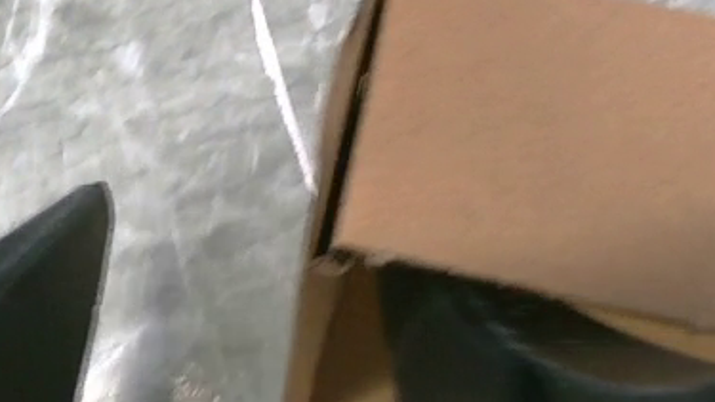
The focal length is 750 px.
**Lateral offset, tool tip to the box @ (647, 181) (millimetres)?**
Right by 50 millimetres

